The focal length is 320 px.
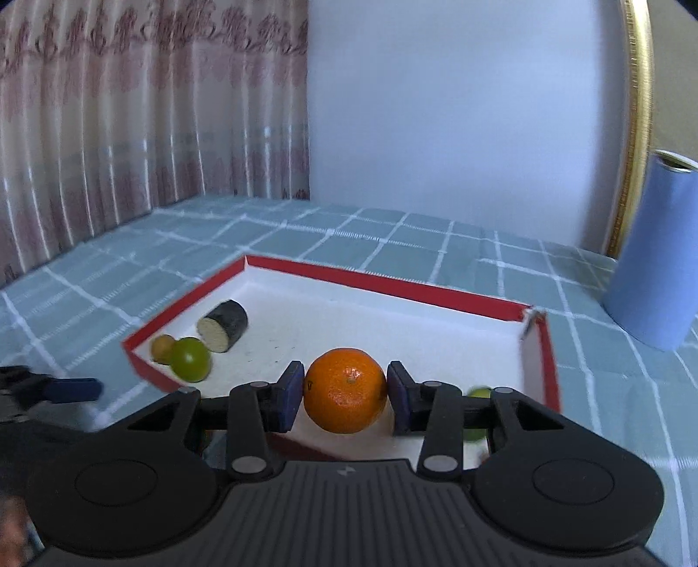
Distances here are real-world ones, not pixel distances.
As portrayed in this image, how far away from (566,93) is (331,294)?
3.067ft

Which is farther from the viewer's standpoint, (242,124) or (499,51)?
(242,124)

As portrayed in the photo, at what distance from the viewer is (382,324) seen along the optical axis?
0.30m

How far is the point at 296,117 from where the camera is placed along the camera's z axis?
1250 millimetres

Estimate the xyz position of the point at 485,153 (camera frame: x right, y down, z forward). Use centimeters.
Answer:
(44.6, -43.7, 90.0)

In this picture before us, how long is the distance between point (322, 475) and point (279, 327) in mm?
248

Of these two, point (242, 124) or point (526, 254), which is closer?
point (526, 254)

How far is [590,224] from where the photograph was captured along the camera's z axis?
30.50 inches

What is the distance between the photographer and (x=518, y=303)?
0.892ft

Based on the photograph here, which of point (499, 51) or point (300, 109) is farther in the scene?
point (300, 109)

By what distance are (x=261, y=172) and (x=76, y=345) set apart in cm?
114.4

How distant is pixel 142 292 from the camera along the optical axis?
350 millimetres

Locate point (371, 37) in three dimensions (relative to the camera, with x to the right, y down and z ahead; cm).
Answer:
(9.7, -92.8, 92.7)

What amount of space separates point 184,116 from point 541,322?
112.6cm

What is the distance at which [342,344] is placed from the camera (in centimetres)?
27.7

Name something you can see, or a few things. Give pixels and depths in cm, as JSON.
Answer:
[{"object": "mandarin orange", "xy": [345, 390], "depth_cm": 12.0}, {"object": "red box", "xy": [547, 349], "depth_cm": 22.2}]

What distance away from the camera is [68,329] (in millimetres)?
273

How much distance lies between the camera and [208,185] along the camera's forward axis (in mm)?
1019
